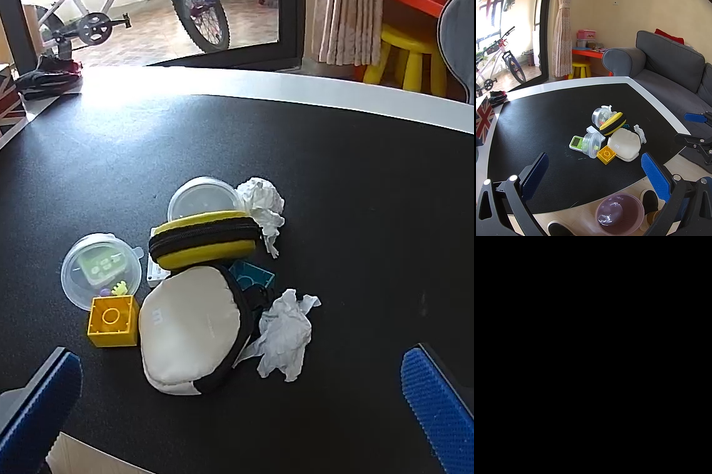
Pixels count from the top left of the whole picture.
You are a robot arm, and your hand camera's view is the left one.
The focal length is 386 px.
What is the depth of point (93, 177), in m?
0.401
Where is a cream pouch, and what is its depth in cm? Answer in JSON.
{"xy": [192, 330], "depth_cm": 23.6}
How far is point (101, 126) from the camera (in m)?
0.477
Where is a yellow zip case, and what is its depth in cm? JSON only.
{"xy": [205, 238], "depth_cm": 24.0}
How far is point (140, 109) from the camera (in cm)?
49.8
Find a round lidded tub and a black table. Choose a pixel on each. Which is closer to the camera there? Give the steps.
Round lidded tub: pixel (205, 199), depth ≈ 29.5 cm
Black table: pixel (396, 212), depth ≈ 33.4 cm
Compare the depths: 29.5 < 33.4
Closer: round lidded tub
